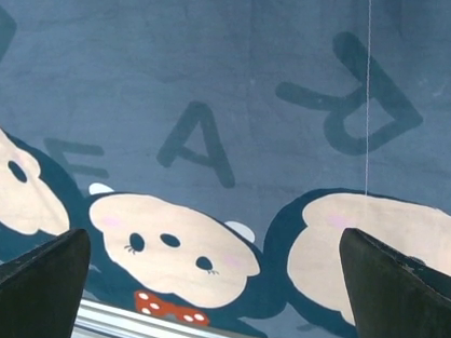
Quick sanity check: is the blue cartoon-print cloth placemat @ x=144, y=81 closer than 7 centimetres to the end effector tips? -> no
